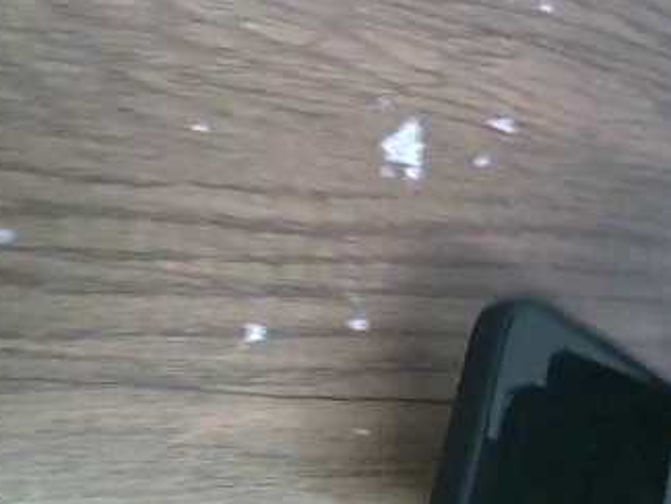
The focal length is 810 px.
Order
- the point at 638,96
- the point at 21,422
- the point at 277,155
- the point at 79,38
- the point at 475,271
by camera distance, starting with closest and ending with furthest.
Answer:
the point at 21,422, the point at 79,38, the point at 277,155, the point at 475,271, the point at 638,96

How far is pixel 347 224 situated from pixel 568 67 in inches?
4.56

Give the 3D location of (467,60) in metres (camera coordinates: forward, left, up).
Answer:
(0.273, -0.044, 0.064)

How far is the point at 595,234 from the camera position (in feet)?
0.951

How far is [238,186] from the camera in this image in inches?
8.74

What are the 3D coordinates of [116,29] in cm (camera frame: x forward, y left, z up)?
(21.1, 5.8, 5.8)

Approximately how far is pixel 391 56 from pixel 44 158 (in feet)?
0.373

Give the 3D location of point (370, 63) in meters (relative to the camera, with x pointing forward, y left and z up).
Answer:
(0.252, -0.011, 0.058)

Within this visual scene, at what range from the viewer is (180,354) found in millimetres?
206

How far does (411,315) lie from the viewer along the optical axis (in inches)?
9.61

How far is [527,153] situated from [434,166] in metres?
0.041

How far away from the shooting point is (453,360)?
0.250m

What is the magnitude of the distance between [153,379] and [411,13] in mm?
144

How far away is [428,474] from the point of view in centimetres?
23.8

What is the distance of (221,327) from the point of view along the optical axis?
0.699 feet

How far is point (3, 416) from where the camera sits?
182 millimetres

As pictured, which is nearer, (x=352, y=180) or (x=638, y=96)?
(x=352, y=180)

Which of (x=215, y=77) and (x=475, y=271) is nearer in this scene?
(x=215, y=77)

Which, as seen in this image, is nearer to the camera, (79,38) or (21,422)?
(21,422)

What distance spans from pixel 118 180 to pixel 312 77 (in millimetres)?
69

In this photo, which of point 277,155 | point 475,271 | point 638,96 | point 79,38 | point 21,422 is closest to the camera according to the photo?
point 21,422

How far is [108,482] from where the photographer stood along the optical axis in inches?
7.55

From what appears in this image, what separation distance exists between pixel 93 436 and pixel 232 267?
0.056m
